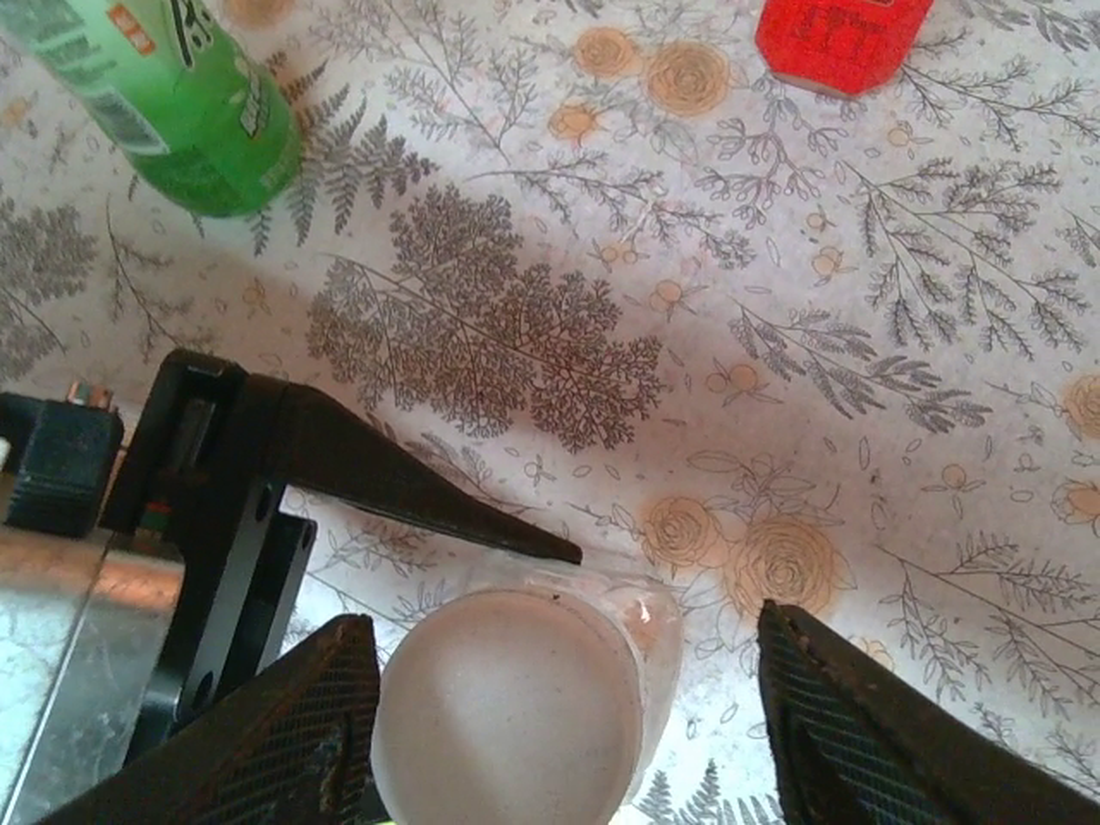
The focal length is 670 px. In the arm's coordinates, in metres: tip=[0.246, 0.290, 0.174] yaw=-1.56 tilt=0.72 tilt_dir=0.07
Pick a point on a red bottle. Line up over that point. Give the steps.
Red bottle: at (846, 47)
Where the gripper would land: (566, 642)
Gap right in the image ≈ 0.110 m
Gap up in the image ≈ 0.217 m
Image right, in the arm's axes = (cos(yaw), sin(yaw)) = (cos(-1.56), sin(-1.56)) = (0.011, -1.000)
Image up, in the arm's axes = (-sin(yaw), cos(yaw)) = (1.000, 0.011)
Move = gap right × image right + gap up × image up = 0.110 × (0.011, -1.000) + 0.217 × (1.000, 0.011) = (0.218, -0.108) m
New position = tip + move = (0.246, 0.290) + (0.218, -0.108) = (0.464, 0.182) m
Distance to move = √(0.218² + (-0.108)²) = 0.243 m
Lined up before the move (within 0.02 m)? 0.243 ≥ 0.02, so no
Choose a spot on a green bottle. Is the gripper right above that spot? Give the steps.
Green bottle: at (200, 119)
Where the gripper would land: (566, 642)
Gap right in the image ≈ -0.138 m
Gap up in the image ≈ 0.179 m
Image right, in the arm's axes = (cos(yaw), sin(yaw)) = (cos(-1.56), sin(-1.56)) = (0.011, -1.000)
Image up, in the arm's axes = (-sin(yaw), cos(yaw)) = (1.000, 0.011)
Move = gap right × image right + gap up × image up = -0.138 × (0.011, -1.000) + 0.179 × (1.000, 0.011) = (0.177, 0.140) m
New position = tip + move = (0.246, 0.290) + (0.177, 0.140) = (0.423, 0.430) m
Distance to move = √(0.177² + 0.140²) = 0.226 m
Lined up (within 0.02 m)? 0.226 ≥ 0.02, so no
